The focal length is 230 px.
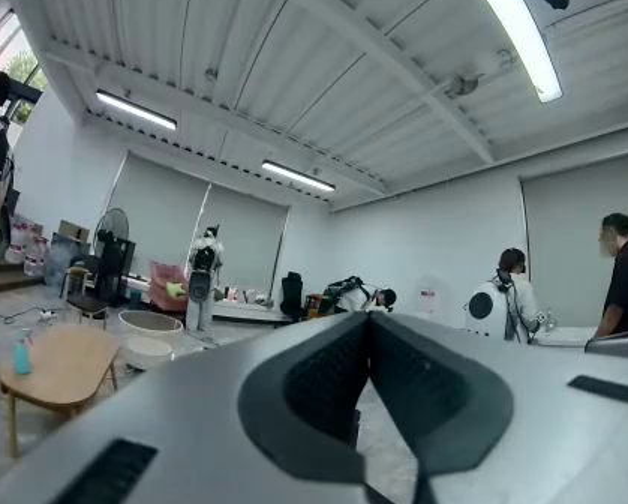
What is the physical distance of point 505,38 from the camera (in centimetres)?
74.1

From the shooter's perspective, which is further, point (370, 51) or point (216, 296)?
point (216, 296)

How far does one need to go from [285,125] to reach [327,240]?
3003mm

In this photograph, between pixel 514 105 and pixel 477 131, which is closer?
pixel 514 105

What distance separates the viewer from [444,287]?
261.5cm

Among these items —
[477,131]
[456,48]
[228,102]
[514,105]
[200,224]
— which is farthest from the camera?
[200,224]

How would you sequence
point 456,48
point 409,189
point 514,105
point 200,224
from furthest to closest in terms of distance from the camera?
point 200,224 > point 409,189 > point 514,105 > point 456,48

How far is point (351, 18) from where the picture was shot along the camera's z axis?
960 millimetres

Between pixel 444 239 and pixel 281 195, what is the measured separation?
3286 mm

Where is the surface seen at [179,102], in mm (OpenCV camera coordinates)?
(-1658, -1610, 2152)

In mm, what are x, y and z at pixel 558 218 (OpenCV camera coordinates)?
(2563, -217, 1535)

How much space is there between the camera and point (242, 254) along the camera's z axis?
4520 mm

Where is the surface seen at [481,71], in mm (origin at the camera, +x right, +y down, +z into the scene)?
(1087, -1178, 917)

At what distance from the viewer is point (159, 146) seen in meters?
3.523

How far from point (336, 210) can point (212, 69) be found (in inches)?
142.61

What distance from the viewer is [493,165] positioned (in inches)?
79.49

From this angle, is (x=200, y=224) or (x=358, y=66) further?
(x=200, y=224)

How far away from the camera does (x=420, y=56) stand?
1.175 m

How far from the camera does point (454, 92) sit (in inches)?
43.10

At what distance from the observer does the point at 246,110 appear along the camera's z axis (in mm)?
2352

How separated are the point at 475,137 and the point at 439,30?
3.982ft

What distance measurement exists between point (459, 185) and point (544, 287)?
5.612ft

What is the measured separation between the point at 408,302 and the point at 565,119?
3027mm
